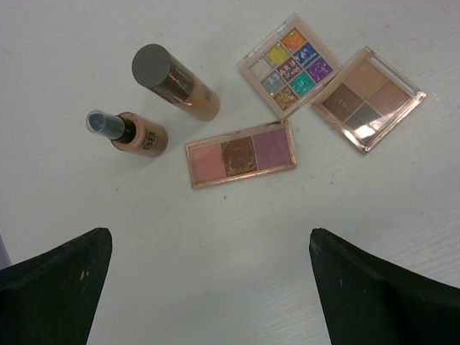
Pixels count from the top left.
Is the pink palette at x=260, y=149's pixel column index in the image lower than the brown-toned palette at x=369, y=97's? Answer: Yes.
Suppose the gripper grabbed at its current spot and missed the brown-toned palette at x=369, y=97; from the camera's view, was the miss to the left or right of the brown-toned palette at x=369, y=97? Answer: Left.
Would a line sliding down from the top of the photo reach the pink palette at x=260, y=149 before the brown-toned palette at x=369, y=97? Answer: No.
